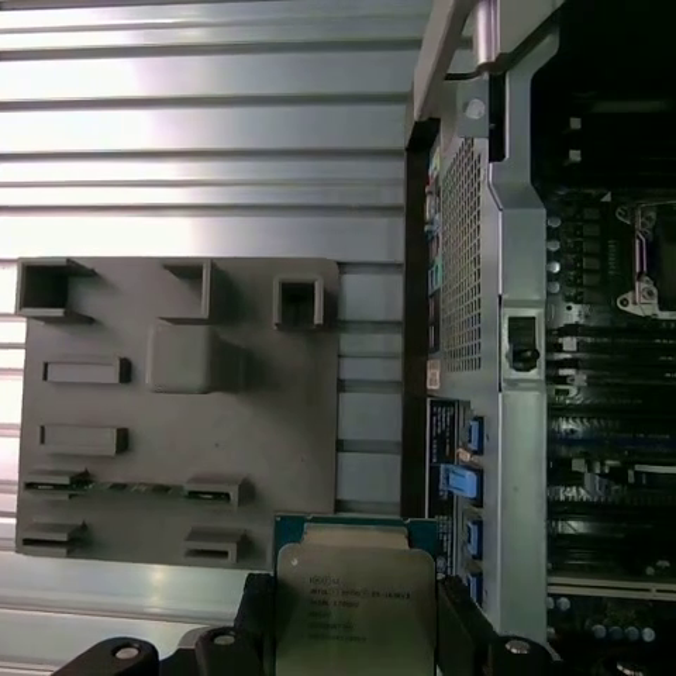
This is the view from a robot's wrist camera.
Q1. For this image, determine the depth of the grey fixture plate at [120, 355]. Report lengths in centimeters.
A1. 37.9

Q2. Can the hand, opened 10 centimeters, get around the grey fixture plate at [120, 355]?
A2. No

